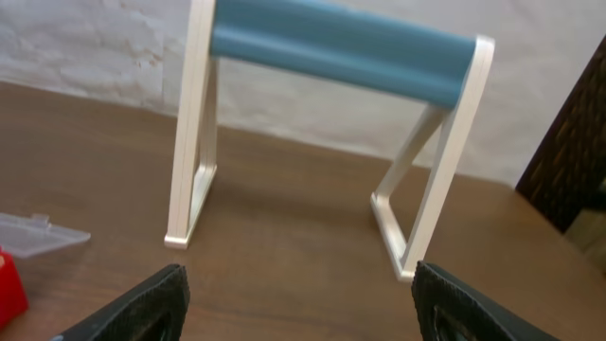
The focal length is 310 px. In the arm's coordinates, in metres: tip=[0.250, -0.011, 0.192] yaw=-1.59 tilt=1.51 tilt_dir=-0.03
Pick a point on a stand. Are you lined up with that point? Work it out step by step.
Stand: at (341, 47)
Spot straight below the gripper: below the picture
Error right in the picture ≈ 0.027 m
Error up in the picture ≈ 0.258 m
Picture right, in the arm's axes = (cos(yaw), sin(yaw)) = (cos(-1.59), sin(-1.59)) = (-0.019, -1.000)
Picture up, in the arm's axes = (-sin(yaw), cos(yaw)) = (1.000, -0.019)
Move = error right × picture right + error up × picture up = 0.027 × (-0.019, -1.000) + 0.258 × (1.000, -0.019) = (0.257, -0.032) m
Goal = tip + move = (0.250, -0.011) + (0.257, -0.032) = (0.507, -0.043) m
Distance to move = √(0.257² + (-0.032)²) = 0.259 m
Lined up (within 0.02 m)? 0.259 ≥ 0.02, so no
